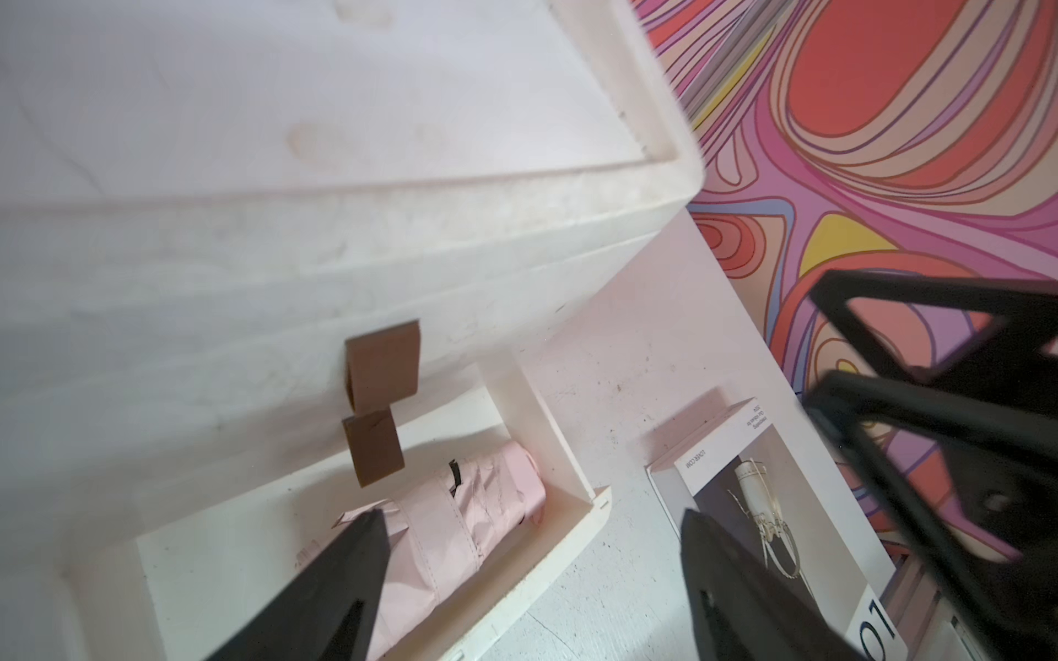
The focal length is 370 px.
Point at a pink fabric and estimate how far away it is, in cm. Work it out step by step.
Location: (446, 531)
Endpoints: (397, 498), (467, 579)
Size in the image = sqrt((467 - 397)^2 + (579 - 498)^2) = 107 px
Physical size ≈ 6.6 cm
Distance from the camera = focal length * physical size / size in the image = 370 * 6.6 / 107 = 22.8 cm
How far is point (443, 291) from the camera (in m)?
0.10
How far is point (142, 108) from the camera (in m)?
0.07
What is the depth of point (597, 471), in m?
0.36
